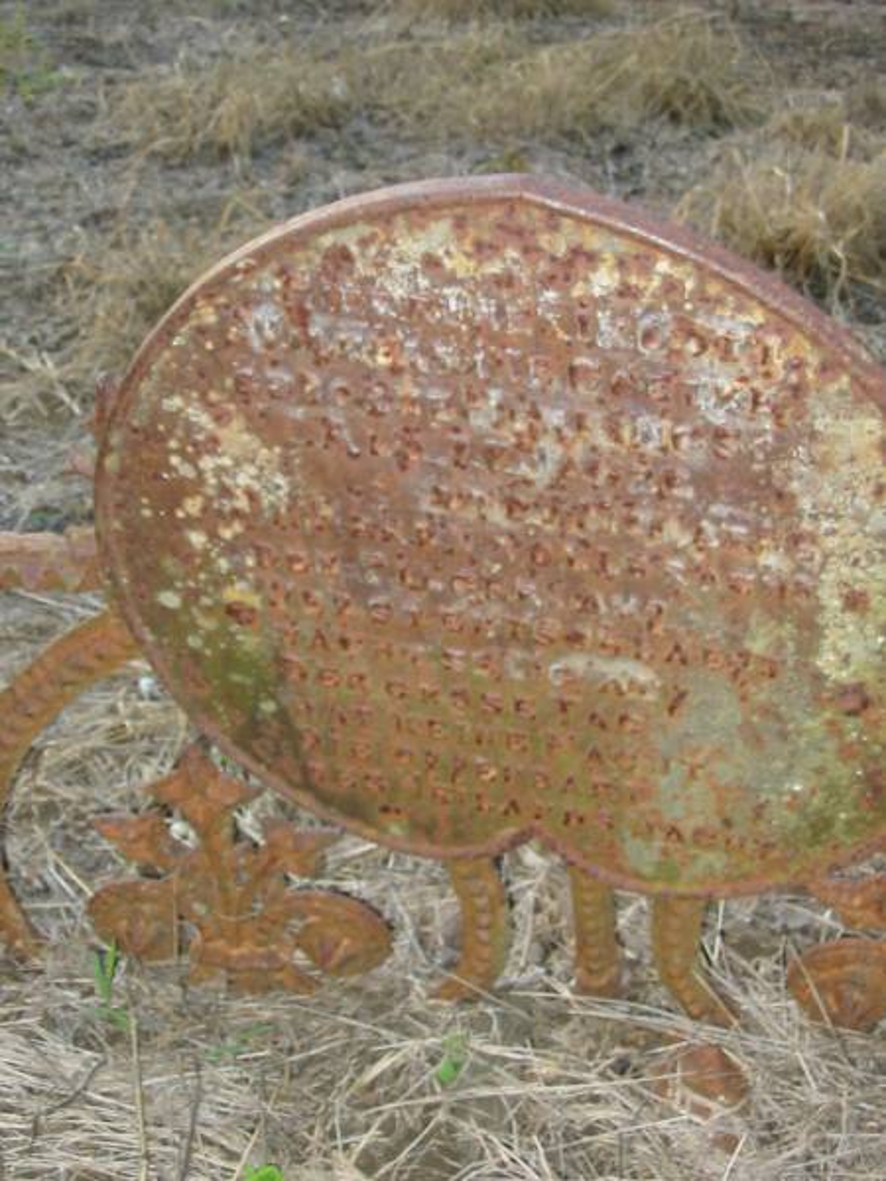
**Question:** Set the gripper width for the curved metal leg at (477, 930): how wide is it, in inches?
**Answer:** about 0.9 in

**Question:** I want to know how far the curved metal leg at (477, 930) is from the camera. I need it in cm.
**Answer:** about 131.9 cm

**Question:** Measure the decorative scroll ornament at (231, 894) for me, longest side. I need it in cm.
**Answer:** about 15.5 cm

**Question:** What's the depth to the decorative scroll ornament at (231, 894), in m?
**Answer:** about 1.331 m

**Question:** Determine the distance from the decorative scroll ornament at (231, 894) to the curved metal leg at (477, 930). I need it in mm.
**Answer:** about 124 mm

